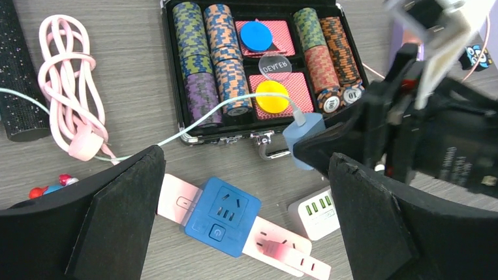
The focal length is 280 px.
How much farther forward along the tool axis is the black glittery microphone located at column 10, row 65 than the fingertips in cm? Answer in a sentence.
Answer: Projected onto the approach axis, the distance from the fingertips to the black glittery microphone located at column 10, row 65 comes to 16.1 cm.
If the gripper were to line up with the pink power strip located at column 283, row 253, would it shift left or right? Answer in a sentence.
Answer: To line up with the pink power strip located at column 283, row 253, the gripper must shift right.
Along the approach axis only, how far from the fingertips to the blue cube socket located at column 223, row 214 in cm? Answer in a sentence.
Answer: Projected onto the approach axis, the distance from the fingertips to the blue cube socket located at column 223, row 214 comes to 2.6 cm.
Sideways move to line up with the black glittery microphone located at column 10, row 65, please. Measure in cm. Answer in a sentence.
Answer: Measured left/right from the fingertips, the black glittery microphone located at column 10, row 65 sits 25.9 cm left.
